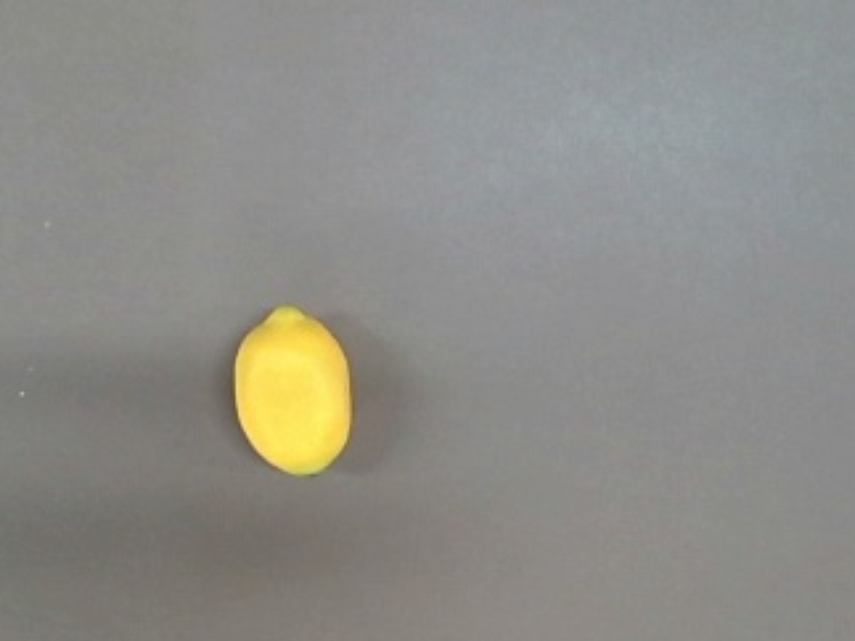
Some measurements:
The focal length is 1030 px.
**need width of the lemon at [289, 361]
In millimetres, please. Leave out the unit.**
60

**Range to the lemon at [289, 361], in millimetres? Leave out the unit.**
533

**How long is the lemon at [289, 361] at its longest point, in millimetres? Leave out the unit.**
87

